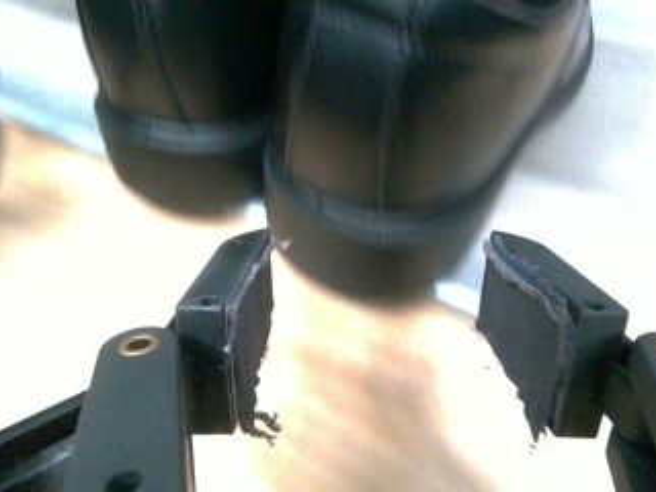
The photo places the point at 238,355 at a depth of 3.0 inches.
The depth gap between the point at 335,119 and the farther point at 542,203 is 2.9 inches.
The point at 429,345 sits 6.2 inches from the camera.
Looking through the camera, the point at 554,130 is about 8.7 inches away.
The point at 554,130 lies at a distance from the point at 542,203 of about 2.0 inches.
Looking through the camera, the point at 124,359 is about 2.5 inches away.
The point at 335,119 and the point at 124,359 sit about 3.2 inches from each other.
